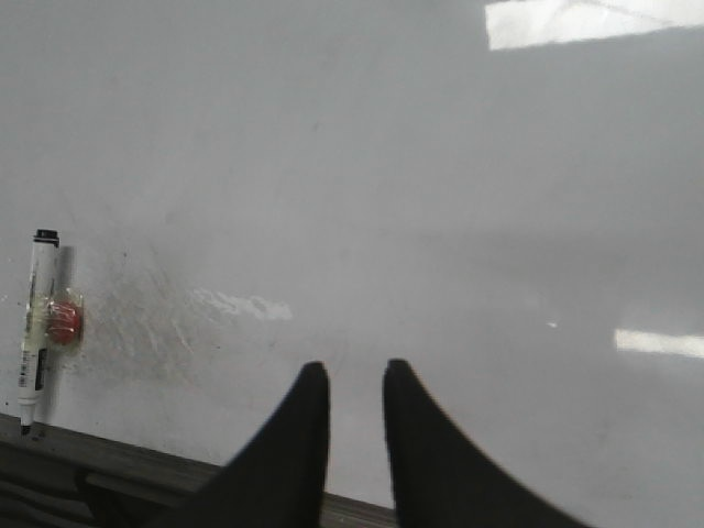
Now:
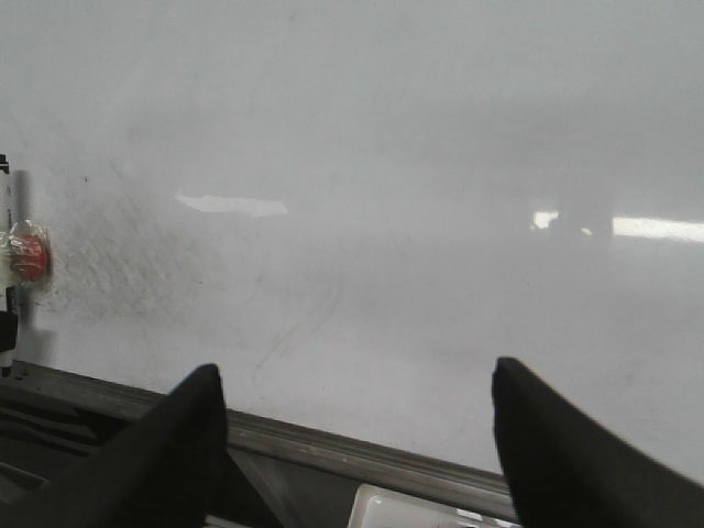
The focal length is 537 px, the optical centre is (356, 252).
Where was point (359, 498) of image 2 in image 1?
out of view
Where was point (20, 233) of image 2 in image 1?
[59, 300]
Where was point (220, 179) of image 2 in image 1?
[244, 256]
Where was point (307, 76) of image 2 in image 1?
[324, 172]
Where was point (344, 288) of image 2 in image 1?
[348, 353]
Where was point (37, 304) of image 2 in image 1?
[64, 367]
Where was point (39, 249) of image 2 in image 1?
[74, 315]
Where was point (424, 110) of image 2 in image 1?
[420, 201]
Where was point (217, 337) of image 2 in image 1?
[228, 399]
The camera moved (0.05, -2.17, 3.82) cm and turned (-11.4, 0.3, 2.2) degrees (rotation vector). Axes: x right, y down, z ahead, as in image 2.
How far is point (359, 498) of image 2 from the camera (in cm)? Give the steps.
Same point in image 1: out of view, so can't triangulate
Estimated depth ~ 27.4 cm
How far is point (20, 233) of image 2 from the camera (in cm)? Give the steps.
Same point in image 1: (59, 300)
Lens distortion: small
Corrected for the turn = (59, 300) rotated by (11.4, -0.3, -2.2) degrees = (55, 204)
Disparity in x = 55 - 20 = 35 px
Pixels from centre = 55 - 356 = -301 px
Depth = (focal length * move right - pixels from centre * move ahead) / disparity = (537 * 0.05 - (-301) * 3.82) / 35 = (26.85 - (-1149.82)) / 35 = 1176.67 / 35 = 33.6 cm
